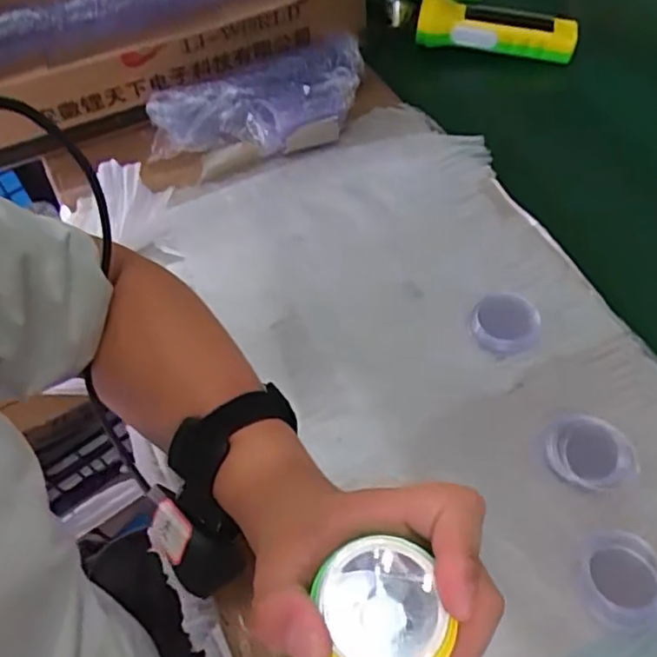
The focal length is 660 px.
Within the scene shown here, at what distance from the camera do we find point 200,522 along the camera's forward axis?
1.167 feet

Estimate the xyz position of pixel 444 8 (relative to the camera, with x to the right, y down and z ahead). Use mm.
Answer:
(114, -316, 646)

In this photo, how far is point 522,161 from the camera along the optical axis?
0.864m

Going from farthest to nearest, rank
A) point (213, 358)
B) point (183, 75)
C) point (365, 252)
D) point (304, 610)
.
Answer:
point (183, 75) → point (365, 252) → point (213, 358) → point (304, 610)

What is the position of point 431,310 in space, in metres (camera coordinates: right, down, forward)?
(0.076, -0.013, 0.486)

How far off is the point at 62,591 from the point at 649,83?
32.67 inches

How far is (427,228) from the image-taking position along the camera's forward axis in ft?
1.753

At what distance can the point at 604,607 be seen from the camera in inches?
14.34

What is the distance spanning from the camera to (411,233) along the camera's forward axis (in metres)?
0.533

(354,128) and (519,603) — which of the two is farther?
(354,128)

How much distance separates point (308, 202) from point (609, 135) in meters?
0.494

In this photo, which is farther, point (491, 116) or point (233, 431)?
point (491, 116)

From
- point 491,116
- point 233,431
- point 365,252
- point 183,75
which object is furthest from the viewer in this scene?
point 491,116

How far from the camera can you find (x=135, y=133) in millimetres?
610

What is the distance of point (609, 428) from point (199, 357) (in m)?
0.260

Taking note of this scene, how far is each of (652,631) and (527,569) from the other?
0.070 metres

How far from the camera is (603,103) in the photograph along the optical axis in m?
0.788

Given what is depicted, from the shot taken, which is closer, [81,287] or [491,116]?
[81,287]

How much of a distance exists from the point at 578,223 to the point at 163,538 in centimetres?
82.4

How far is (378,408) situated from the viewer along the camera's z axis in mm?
447

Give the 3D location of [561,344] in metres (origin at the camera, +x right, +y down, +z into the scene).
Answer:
(0.165, 0.011, 0.465)

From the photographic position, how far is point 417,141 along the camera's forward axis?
0.594 metres

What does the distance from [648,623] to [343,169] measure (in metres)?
0.408
